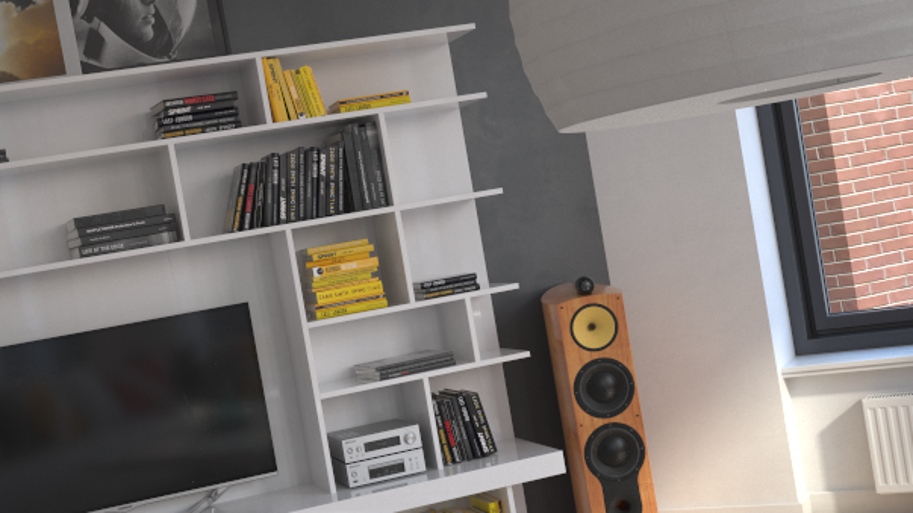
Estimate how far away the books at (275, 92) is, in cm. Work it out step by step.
Edges: (270, 58), (283, 119)
Actual size ≈ 22.1 cm
Apparent size = sqrt((283 - 270)^2 + (119 - 58)^2) = 62 px
Focal length ≈ 1340 px
Distance from the camera = focal length * actual size / apparent size = 1340 * 22.1 / 62 = 477.6 cm
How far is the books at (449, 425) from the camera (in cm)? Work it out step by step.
Edges: (440, 398), (455, 463)
Actual size ≈ 24.4 cm
Apparent size = sqrt((455 - 440)^2 + (463 - 398)^2) = 67 px
Distance from the camera = focal length * actual size / apparent size = 1340 * 24.4 / 67 = 488.0 cm
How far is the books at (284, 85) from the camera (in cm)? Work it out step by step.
Edges: (275, 57), (294, 118)
Actual size ≈ 22.7 cm
Apparent size = sqrt((294 - 275)^2 + (118 - 57)^2) = 64 px
Distance from the camera = focal length * actual size / apparent size = 1340 * 22.7 / 64 = 475.3 cm
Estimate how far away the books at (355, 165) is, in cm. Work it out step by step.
Edges: (352, 122), (369, 209)
Actual size ≈ 32.1 cm
Apparent size = sqrt((369 - 352)^2 + (209 - 122)^2) = 89 px
Distance from the camera = focal length * actual size / apparent size = 1340 * 32.1 / 89 = 483.3 cm
